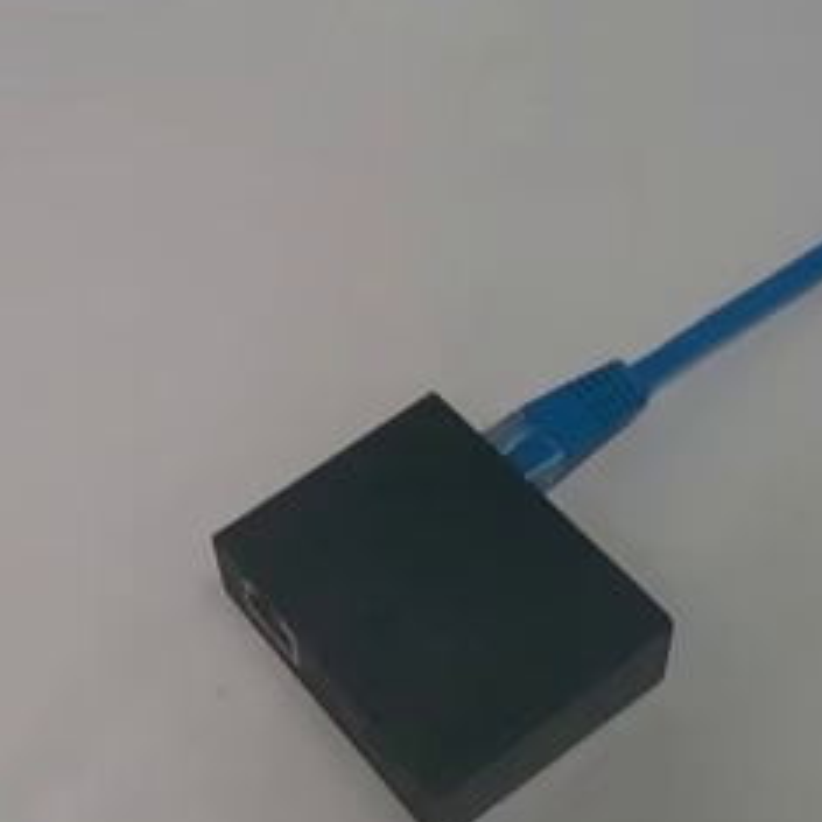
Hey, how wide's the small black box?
0.053 m.
